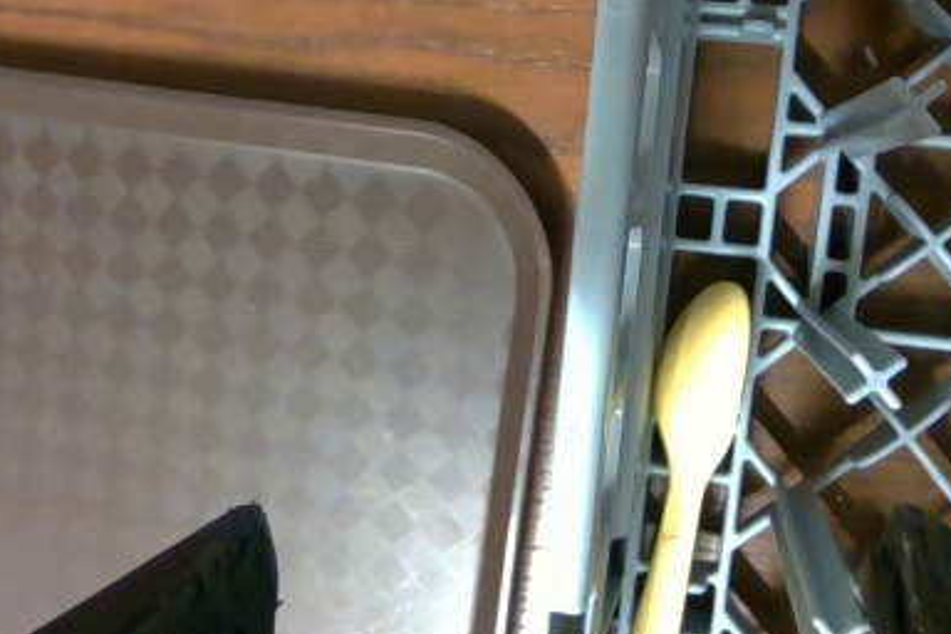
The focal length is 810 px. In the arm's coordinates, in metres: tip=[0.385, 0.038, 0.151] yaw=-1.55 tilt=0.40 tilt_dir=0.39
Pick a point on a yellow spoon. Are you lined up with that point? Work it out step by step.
Yellow spoon: at (702, 372)
Where the gripper would land: (614, 441)
Gap right in the picture ≈ 0.017 m
Gap up in the picture ≈ 0.003 m
Picture right, in the arm's axes = (cos(yaw), sin(yaw)) = (cos(-1.55), sin(-1.55)) = (0.021, -1.000)
Picture up, in the arm's axes = (-sin(yaw), cos(yaw)) = (1.000, 0.021)
Move = gap right · picture right + gap up · picture up = 0.017 · (0.021, -1.000) + 0.003 · (1.000, 0.021) = (0.003, -0.017) m
Goal = tip + move = (0.385, 0.038) + (0.003, -0.017) = (0.388, 0.021) m
Distance to move = √(0.003² + (-0.017)²) = 0.017 m
Lined up (within 0.02 m)? 0.017 < 0.02, so yes
